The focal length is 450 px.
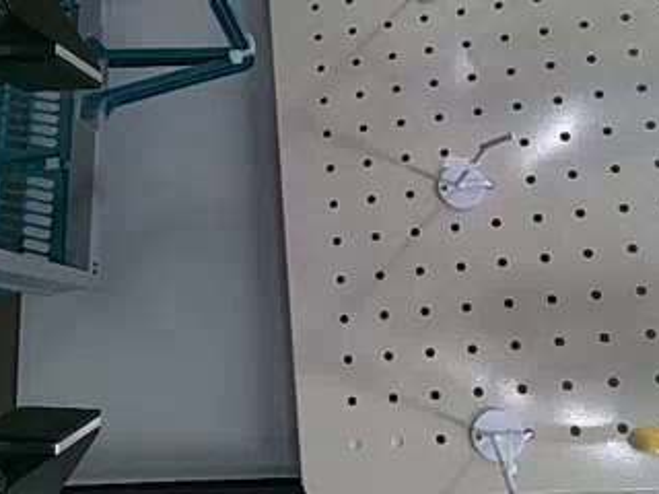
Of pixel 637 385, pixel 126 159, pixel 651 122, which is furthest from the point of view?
pixel 126 159

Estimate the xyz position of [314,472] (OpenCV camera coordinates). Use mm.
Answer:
(-11, 158, 308)

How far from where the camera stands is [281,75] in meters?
0.37

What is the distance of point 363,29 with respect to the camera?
14.37 inches

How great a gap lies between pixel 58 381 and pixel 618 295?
44.5cm

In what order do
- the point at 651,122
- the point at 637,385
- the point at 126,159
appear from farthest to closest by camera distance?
the point at 126,159, the point at 651,122, the point at 637,385

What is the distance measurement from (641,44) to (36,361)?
552 millimetres

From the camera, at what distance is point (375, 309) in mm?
324

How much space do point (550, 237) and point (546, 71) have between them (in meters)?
0.13

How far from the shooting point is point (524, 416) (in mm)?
299

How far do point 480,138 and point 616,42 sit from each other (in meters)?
0.12

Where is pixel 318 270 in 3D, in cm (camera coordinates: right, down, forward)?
(-0.9, 1.8, 33.4)

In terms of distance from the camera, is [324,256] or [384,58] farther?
[384,58]

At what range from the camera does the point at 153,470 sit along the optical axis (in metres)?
0.35

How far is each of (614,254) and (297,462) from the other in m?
0.28

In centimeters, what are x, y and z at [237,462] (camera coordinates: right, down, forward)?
(-7.2, 16.9, 34.5)

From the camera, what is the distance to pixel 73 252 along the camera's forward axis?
273mm

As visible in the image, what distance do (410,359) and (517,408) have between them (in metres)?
0.08

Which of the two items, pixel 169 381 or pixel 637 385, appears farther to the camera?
pixel 169 381

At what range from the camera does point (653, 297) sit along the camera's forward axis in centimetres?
30.3

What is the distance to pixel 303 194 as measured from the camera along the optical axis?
0.35m

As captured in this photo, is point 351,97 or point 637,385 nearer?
point 637,385

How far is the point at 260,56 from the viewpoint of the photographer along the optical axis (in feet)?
1.32
